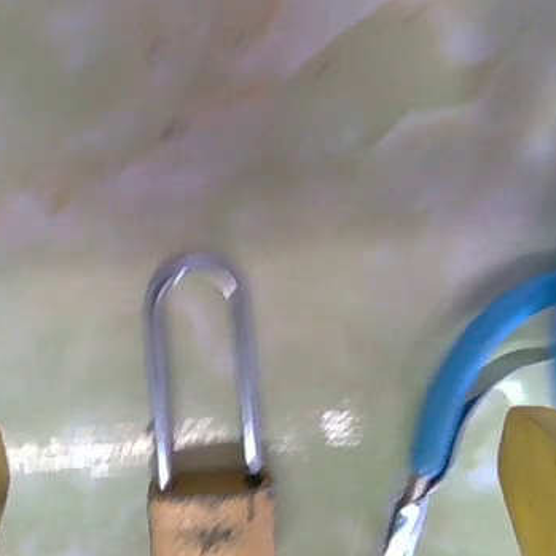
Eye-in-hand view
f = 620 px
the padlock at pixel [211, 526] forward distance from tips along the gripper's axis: 30 millimeters
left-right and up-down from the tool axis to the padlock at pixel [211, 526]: left by 9 millimeters, down by 57 millimeters
